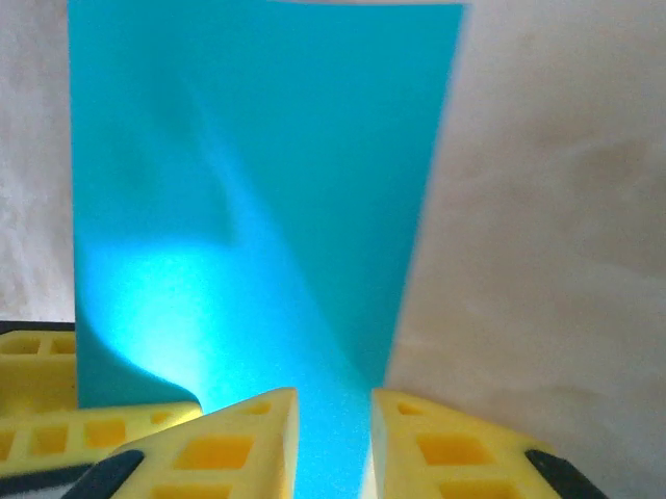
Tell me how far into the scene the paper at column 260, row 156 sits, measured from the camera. 10.1 centimeters, roughly.
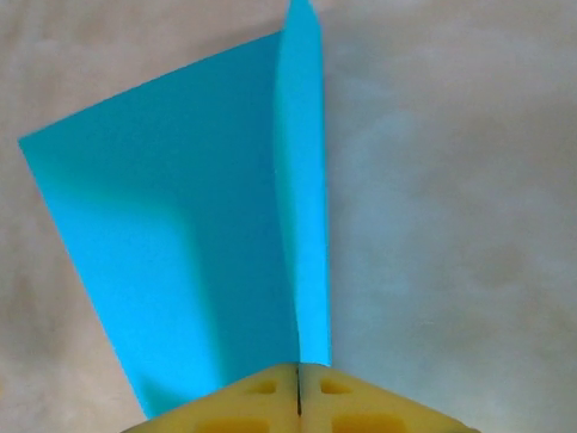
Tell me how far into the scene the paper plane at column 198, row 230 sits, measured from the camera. 10.7 centimeters, roughly.
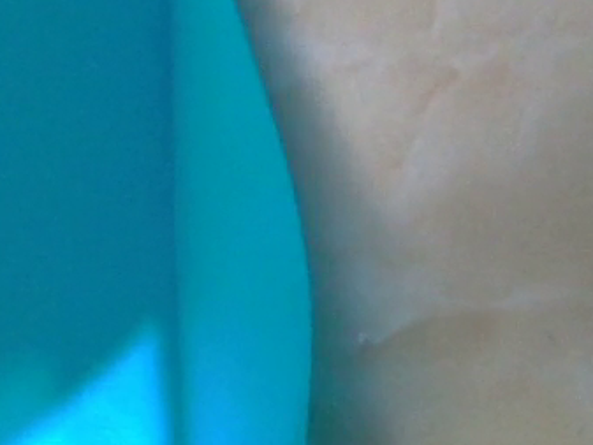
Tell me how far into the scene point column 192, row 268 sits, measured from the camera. 11.4 centimeters, roughly.
